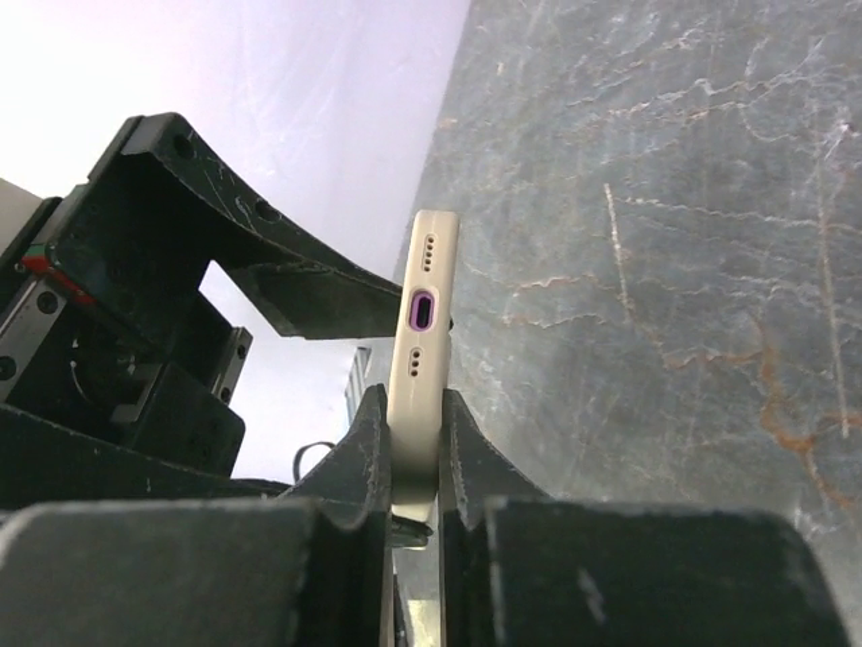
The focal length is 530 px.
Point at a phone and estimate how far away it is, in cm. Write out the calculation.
Pixel: (423, 347)
Edges: (392, 362), (447, 368)
Size in pixels = sqrt((447 - 392)^2 + (368 - 362)^2) = 55 px
Physical size: about 1.2 cm
Depth = focal length * physical size / size in pixels = 530 * 1.2 / 55 = 11.6 cm
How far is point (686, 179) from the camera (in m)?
0.189
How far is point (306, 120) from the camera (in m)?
0.584
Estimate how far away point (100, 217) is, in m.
0.148
